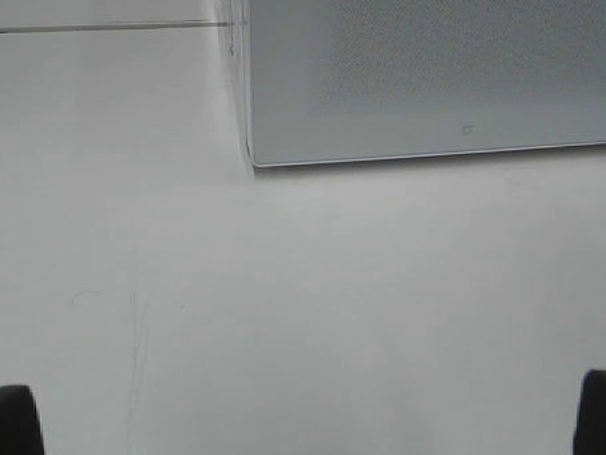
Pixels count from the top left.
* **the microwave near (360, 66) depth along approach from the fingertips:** 37 cm
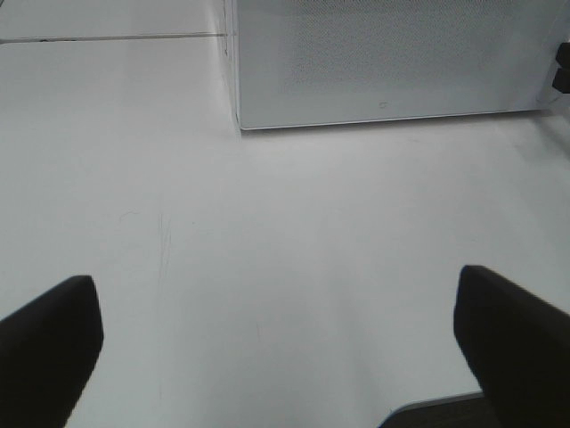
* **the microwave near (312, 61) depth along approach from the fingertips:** 38 cm
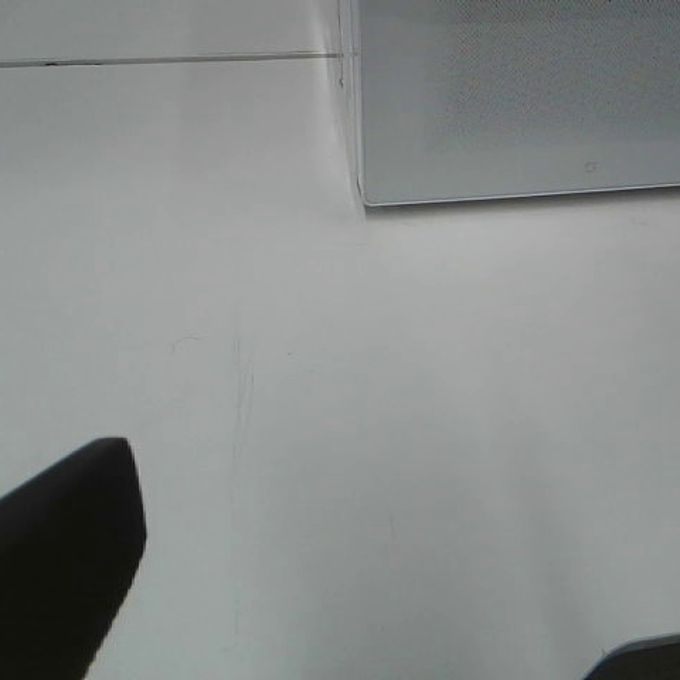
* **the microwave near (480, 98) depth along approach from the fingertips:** 38 cm
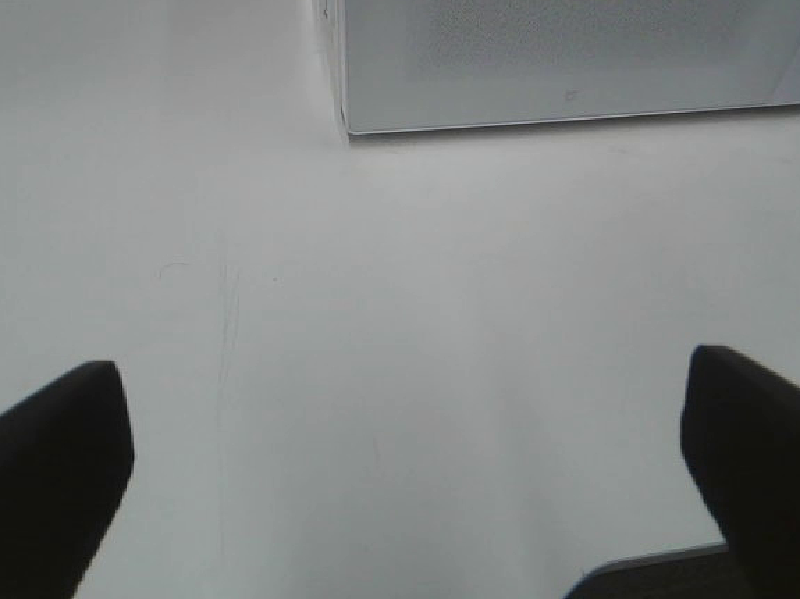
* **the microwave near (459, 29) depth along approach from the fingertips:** 37 cm
